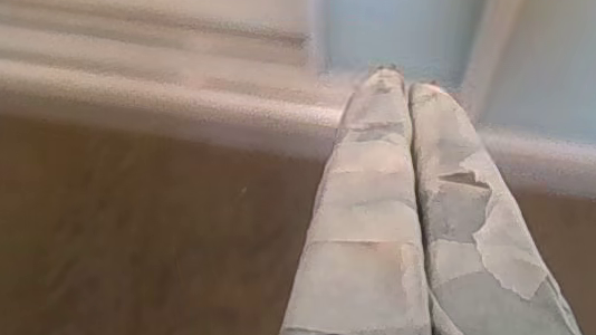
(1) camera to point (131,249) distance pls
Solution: 76.7 centimetres.
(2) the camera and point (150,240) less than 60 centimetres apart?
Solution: Nope.
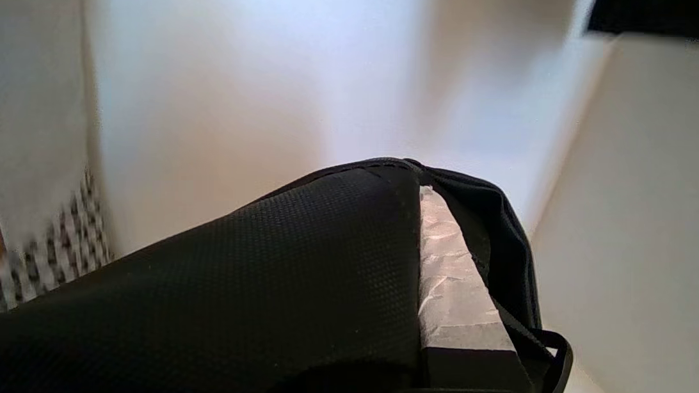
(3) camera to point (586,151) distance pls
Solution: 61.1 centimetres.
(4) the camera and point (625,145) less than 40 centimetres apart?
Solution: Nope.
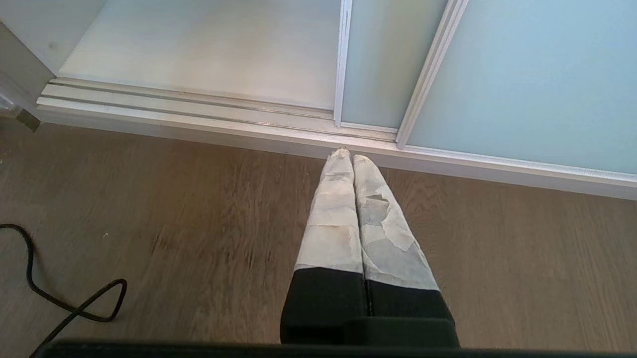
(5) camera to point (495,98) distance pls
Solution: 57.1 centimetres.
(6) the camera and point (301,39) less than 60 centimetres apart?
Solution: Nope.
